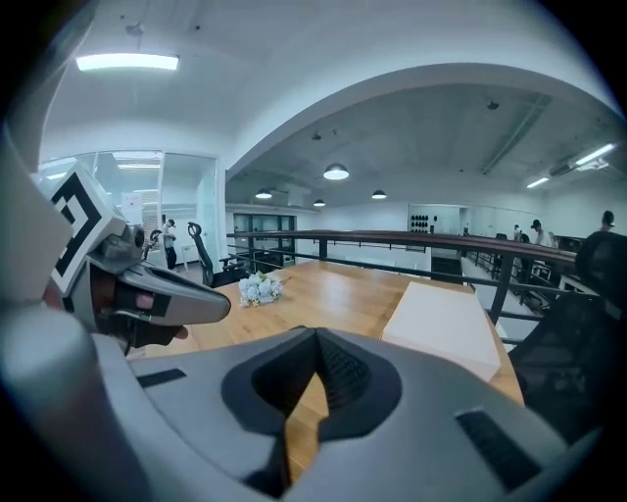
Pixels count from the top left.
1. So which is further, the spot at pixel [209, 234] or the spot at pixel [330, 263]?
[A] the spot at pixel [330, 263] [B] the spot at pixel [209, 234]
B
2. Work out how far the spot at pixel [197, 163] is from the camera's viewpoint.
[A] 692 cm [B] 364 cm [C] 1314 cm [D] 192 cm
D
3. Depth to the spot at pixel [335, 152], please.
[A] 171 cm [B] 357 cm
B
